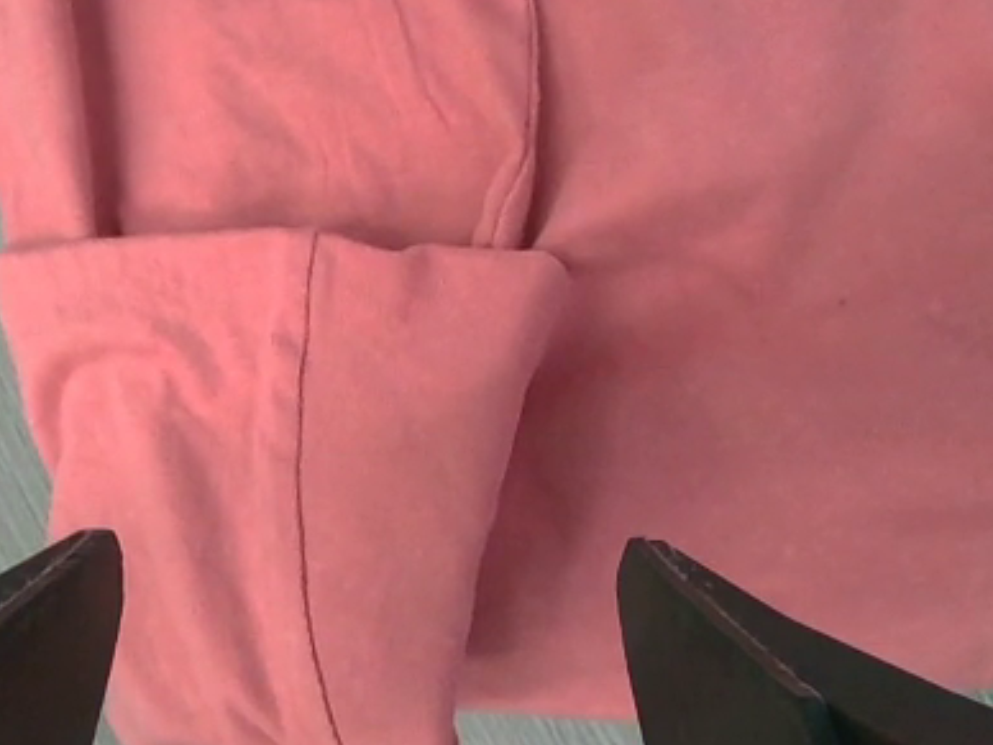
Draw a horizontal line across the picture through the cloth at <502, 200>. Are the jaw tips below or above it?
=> Below
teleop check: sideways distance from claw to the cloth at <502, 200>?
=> Right 30 mm
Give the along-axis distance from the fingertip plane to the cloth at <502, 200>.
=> 112 mm
